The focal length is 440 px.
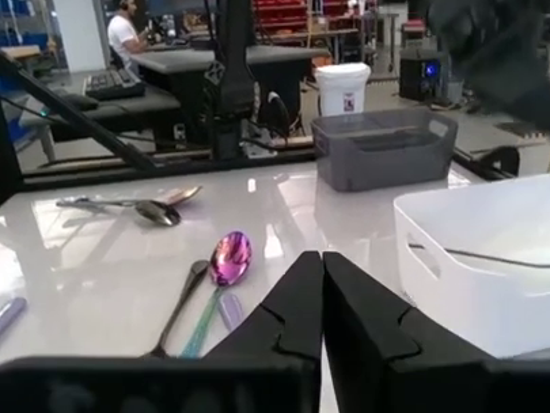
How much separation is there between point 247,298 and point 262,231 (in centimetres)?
13.5

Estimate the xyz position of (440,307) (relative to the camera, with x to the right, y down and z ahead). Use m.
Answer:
(0.128, 0.078, 0.341)

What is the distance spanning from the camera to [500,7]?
28.8 cm

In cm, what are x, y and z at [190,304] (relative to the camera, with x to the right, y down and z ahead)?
(-7.7, 9.0, 41.1)

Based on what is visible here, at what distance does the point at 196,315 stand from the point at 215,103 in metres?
0.414

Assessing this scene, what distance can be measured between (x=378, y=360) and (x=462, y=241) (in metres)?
0.402

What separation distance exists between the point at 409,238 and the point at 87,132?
52.7 cm

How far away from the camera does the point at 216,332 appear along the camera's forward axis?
37.4 cm

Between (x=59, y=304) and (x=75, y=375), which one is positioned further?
(x=59, y=304)

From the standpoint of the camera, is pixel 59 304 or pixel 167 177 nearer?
pixel 59 304

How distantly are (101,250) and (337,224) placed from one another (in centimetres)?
28.0

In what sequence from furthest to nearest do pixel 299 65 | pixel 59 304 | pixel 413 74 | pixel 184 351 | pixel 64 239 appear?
pixel 413 74 > pixel 299 65 > pixel 64 239 > pixel 59 304 > pixel 184 351

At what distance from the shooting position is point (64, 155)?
34.82 inches

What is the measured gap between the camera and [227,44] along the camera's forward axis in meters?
0.667

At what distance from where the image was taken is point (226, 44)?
66.7 cm

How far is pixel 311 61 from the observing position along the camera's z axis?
116.5cm

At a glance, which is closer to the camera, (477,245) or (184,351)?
(184,351)

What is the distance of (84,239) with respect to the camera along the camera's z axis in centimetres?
54.8

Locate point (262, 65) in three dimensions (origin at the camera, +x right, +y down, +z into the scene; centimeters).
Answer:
(-3.1, -35.5, 111.1)

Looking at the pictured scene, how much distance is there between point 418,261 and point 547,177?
0.568 ft

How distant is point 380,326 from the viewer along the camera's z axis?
6.9 cm

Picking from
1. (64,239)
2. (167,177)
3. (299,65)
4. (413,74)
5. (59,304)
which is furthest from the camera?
(413,74)

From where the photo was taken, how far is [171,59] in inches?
46.17
